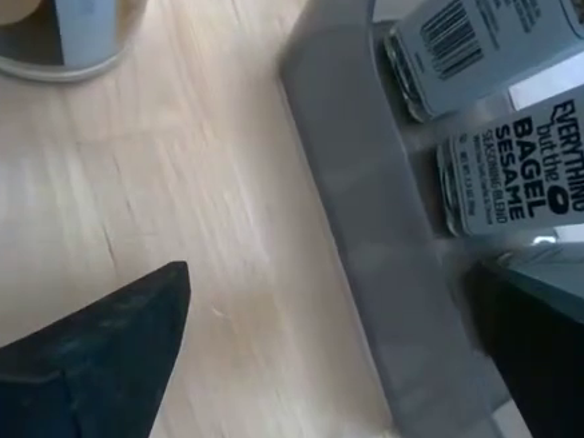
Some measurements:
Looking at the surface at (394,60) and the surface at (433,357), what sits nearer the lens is the surface at (433,357).
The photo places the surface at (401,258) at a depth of 13.1 cm.
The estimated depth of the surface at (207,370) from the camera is 14.2 cm.
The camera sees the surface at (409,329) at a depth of 14.0 cm.
